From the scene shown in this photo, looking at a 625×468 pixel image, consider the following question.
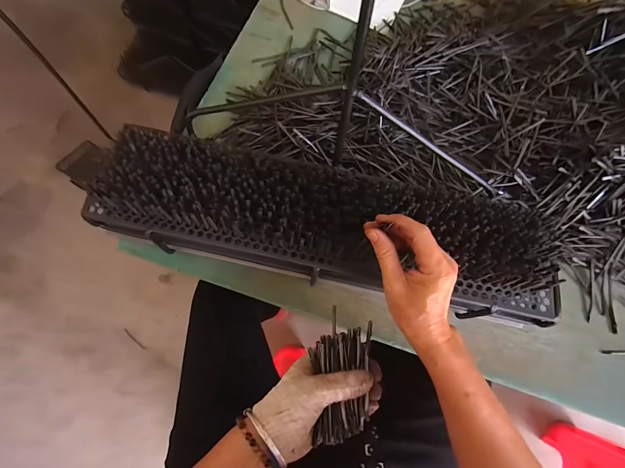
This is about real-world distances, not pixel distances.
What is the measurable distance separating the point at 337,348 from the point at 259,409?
100 millimetres

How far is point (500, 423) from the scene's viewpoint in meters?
0.259

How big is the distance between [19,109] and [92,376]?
1.029m

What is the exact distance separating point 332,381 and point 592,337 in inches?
16.30

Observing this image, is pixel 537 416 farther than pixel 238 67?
Yes

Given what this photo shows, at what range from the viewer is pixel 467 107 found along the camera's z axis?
0.529m

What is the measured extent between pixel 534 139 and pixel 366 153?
269 millimetres

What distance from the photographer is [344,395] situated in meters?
0.293

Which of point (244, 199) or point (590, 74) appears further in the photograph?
point (590, 74)

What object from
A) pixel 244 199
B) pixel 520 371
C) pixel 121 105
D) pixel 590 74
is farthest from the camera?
pixel 121 105

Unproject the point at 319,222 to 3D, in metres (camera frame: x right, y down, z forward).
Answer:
(0.008, -0.013, 0.344)

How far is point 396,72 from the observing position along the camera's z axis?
539mm

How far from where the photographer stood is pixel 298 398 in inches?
11.26

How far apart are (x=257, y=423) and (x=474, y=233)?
311mm

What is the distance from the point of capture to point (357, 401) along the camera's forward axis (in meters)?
0.306

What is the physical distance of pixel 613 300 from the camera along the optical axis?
45.1cm

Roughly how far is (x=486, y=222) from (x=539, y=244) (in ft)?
0.211

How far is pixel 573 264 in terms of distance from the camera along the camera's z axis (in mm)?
459

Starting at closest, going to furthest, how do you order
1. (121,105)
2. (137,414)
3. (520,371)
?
1. (520,371)
2. (137,414)
3. (121,105)

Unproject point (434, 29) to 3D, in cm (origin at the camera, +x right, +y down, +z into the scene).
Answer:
(25.5, -42.9, 61.7)

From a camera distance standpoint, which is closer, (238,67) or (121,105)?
(238,67)

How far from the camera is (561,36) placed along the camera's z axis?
0.503m

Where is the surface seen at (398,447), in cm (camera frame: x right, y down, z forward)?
(11.7, 29.0, 40.2)
